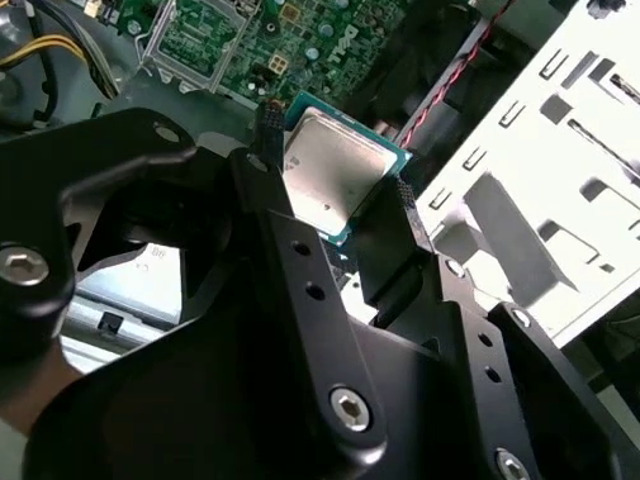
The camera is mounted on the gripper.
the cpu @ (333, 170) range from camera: 151 mm.
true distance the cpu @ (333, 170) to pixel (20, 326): 105 mm.
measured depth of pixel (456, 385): 88 mm.
